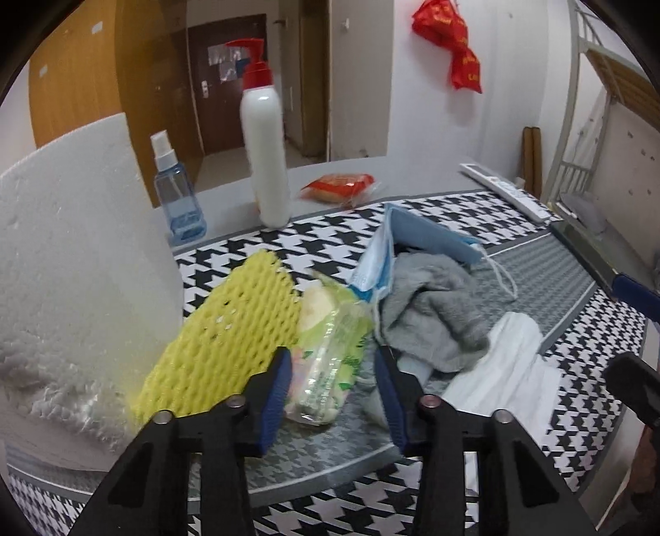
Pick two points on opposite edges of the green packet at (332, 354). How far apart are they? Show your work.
True size ≈ 3.9 cm
Endpoints: (296, 344), (361, 363)
Size in the image = sqrt((361 - 296)^2 + (363 - 344)^2) = 68 px
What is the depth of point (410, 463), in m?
0.111
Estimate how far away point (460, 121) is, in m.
1.160
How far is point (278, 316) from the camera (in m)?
0.142
